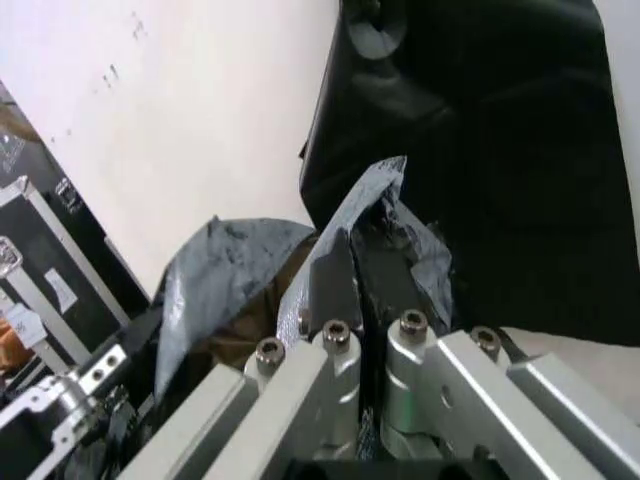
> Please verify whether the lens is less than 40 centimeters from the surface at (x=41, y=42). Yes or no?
No.
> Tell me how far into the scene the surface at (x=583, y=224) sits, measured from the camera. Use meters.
0.293 meters.
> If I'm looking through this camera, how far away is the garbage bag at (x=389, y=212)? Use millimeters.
138 millimeters.
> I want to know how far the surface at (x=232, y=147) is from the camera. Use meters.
0.490 meters.
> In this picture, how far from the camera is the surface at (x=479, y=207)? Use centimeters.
33.5 centimeters.
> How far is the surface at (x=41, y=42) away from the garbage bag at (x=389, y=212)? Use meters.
0.711 meters.
